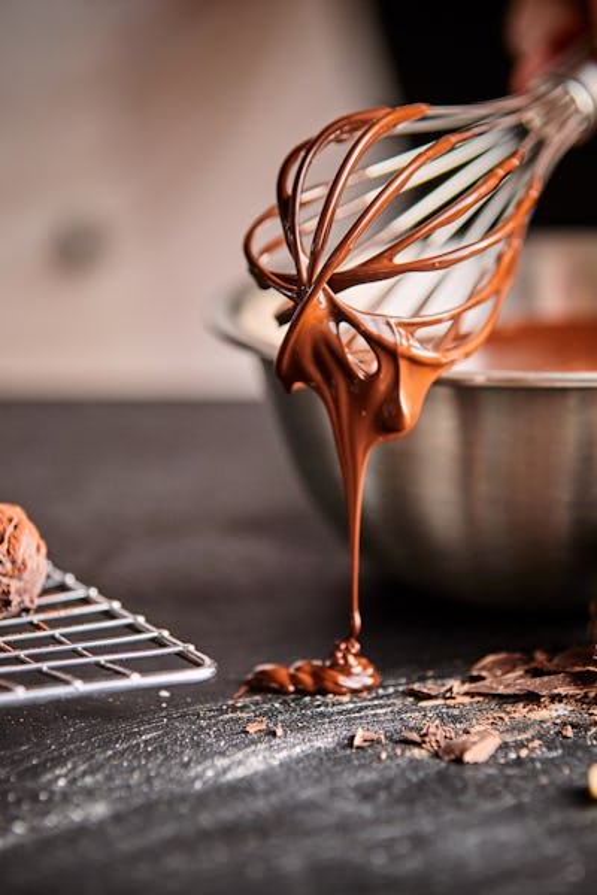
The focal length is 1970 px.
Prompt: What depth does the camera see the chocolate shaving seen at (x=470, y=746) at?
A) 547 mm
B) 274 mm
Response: A

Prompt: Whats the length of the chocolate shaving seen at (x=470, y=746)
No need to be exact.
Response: 18 mm

